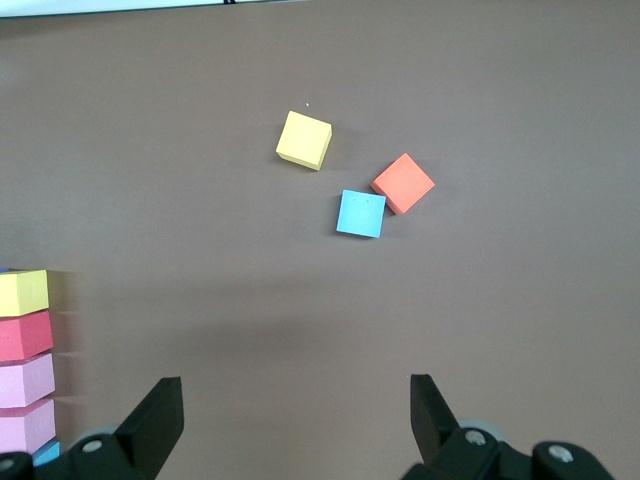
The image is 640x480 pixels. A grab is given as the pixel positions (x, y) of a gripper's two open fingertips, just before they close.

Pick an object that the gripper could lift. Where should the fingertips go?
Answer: [[279, 134], [331, 152]]

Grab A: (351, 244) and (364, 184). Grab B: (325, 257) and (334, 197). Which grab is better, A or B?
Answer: A

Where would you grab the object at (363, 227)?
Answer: [[333, 210], [387, 219]]

